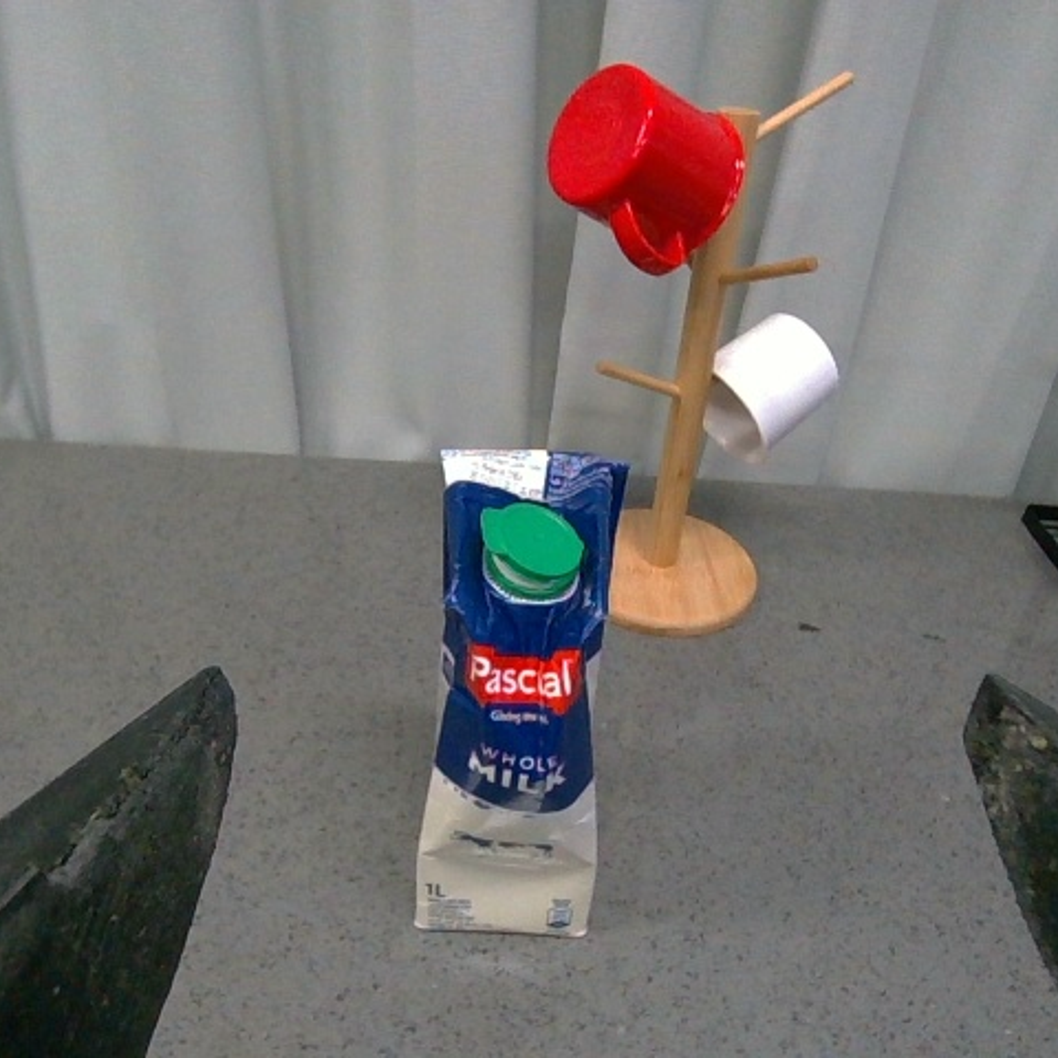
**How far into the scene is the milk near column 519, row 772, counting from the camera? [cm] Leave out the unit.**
28.9

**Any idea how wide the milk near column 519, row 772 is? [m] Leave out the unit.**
0.050

